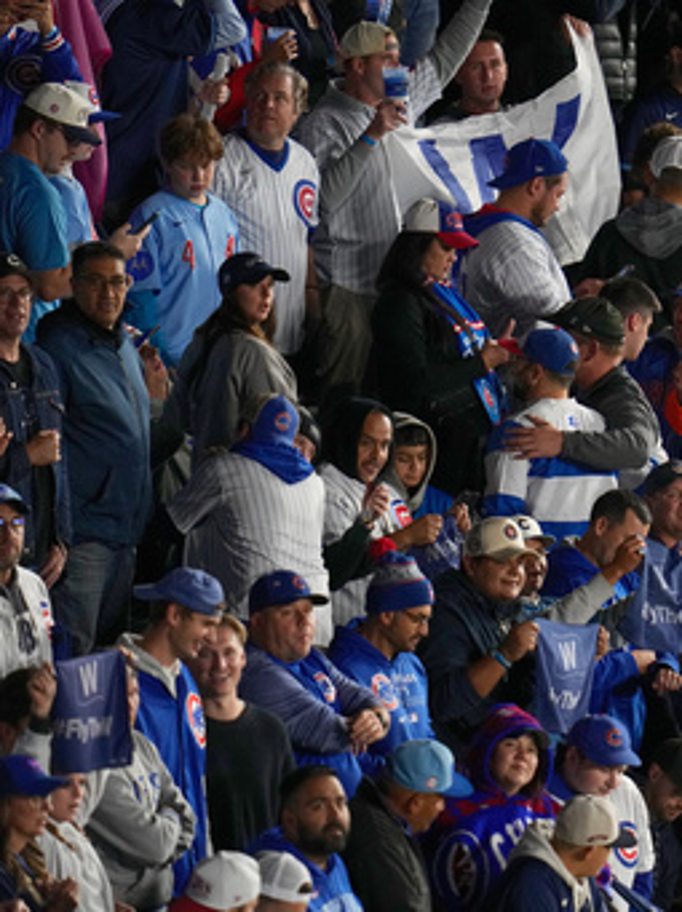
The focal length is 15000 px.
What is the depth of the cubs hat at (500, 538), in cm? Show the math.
Edge pixels: (462, 550), (530, 550)
True span: about 22.4 cm
Apparent span = 530 - 462 = 68 px
Distance from the camera = focal length * true span / apparent span = 15000 * 22.4 / 68 = 4941.2 cm
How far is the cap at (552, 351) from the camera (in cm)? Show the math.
Edge pixels: (520, 352), (578, 352)
True span: about 18.9 cm
Apparent span = 578 - 520 = 58 px
Distance from the camera = focal length * true span / apparent span = 15000 * 18.9 / 58 = 4887.9 cm
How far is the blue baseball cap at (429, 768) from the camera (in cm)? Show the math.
Edge pixels: (384, 769), (471, 785)
True span: about 29.3 cm
Apparent span = sqrt((471 - 384)^2 + (785 - 769)^2) = 88 px
Distance from the camera = focal length * true span / apparent span = 15000 * 29.3 / 88 = 4994.3 cm
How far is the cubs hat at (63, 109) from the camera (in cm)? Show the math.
Edge pixels: (25, 98), (99, 141)
True span: about 29.1 cm
Apparent span = sqrt((99 - 25)^2 + (141 - 98)^2) = 86 px
Distance from the camera = focal length * true span / apparent span = 15000 * 29.1 / 86 = 5075.6 cm
